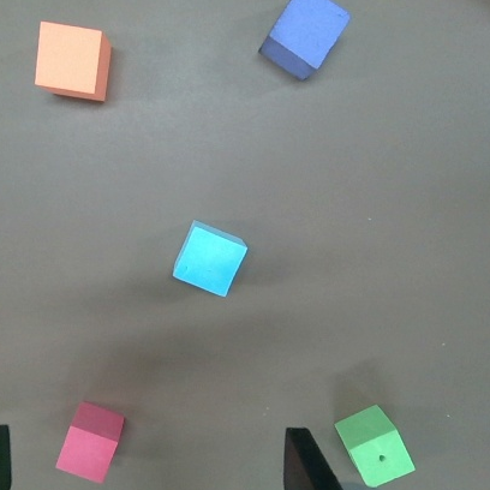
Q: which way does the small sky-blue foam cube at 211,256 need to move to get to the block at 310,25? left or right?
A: right
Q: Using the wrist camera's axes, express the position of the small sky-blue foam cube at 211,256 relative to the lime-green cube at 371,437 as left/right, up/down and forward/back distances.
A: 191 millimeters left, 212 millimeters up, 50 millimeters back
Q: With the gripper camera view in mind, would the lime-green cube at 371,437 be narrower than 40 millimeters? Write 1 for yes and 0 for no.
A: 0
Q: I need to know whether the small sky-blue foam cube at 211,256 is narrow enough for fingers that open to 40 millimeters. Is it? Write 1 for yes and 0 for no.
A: 0
